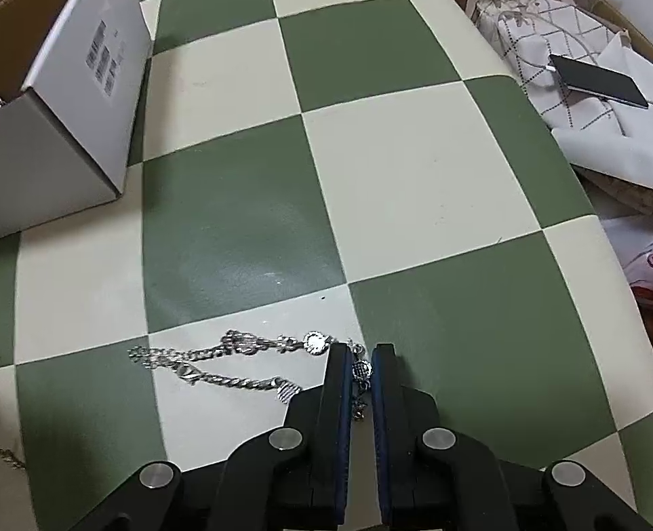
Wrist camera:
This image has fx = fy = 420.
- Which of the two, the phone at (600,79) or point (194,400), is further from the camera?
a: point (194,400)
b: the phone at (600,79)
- b
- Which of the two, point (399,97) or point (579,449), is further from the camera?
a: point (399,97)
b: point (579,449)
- a
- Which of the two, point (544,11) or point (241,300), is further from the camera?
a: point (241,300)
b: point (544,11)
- b
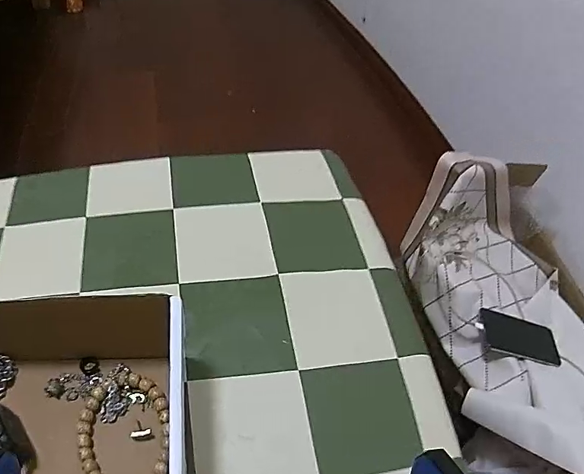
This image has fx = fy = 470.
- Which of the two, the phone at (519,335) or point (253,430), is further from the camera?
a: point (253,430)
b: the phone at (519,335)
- b
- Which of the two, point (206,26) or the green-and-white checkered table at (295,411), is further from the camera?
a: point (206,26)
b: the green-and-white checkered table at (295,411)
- a
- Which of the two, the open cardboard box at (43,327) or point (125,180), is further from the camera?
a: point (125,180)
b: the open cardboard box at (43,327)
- a
